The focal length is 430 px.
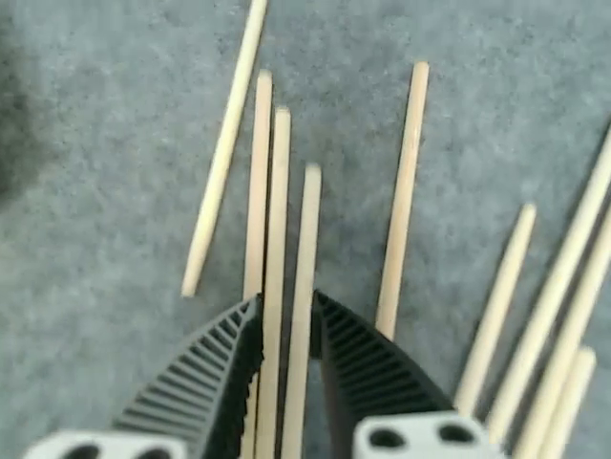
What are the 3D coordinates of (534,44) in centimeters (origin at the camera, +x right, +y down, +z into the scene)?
(7.9, -6.0, 14.4)

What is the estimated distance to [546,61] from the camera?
144 mm

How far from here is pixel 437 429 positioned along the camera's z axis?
0.240 ft

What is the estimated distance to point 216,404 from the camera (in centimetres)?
8.4

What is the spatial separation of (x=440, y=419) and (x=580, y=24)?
142mm

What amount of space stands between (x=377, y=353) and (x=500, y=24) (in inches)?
4.62

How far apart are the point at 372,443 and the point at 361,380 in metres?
0.018

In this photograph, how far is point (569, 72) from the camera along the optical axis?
0.144 metres

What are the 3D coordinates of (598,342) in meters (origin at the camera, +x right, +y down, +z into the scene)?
(0.091, 0.035, 0.131)

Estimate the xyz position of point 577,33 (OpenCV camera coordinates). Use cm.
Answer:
(9.4, -6.4, 14.5)

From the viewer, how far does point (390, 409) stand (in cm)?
8.1

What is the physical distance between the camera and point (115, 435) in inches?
2.84

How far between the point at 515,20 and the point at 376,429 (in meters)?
0.138

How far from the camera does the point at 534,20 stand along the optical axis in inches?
5.71

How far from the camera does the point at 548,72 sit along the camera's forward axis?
14.3cm

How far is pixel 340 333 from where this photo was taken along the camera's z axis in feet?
0.342
